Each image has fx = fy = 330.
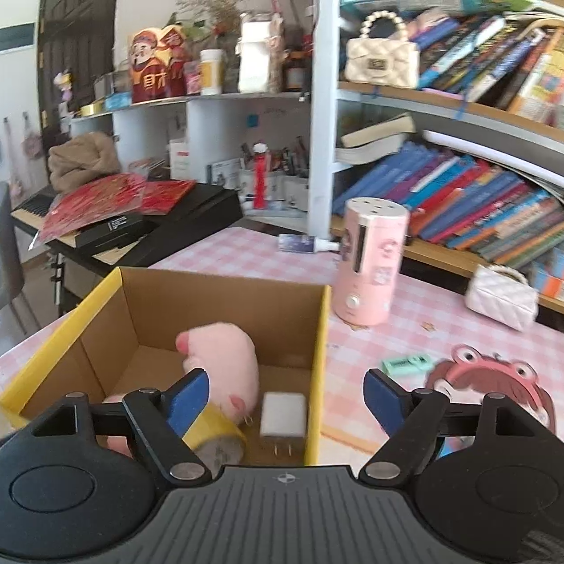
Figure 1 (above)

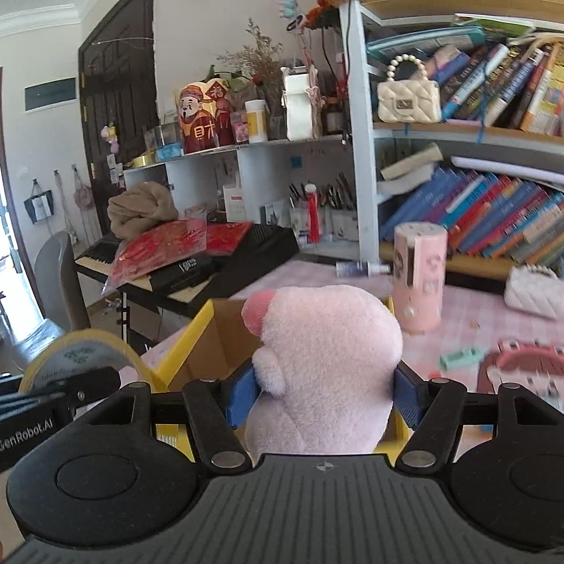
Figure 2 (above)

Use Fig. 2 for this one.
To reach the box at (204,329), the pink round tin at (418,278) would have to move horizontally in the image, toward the left.
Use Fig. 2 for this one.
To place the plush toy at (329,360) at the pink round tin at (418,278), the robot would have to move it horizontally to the right in the image.
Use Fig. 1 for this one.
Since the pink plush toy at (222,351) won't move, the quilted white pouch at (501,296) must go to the left in the image to meet it.
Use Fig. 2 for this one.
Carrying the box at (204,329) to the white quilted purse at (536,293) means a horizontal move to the right in the frame.
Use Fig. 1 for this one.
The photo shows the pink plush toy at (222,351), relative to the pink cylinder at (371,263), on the left.
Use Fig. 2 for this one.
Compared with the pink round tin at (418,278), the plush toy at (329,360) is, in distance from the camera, closer.
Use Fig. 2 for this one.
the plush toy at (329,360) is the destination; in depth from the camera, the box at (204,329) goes closer
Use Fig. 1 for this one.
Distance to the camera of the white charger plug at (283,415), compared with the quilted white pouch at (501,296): closer.
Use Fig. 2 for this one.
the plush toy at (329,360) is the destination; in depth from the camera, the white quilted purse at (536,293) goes closer
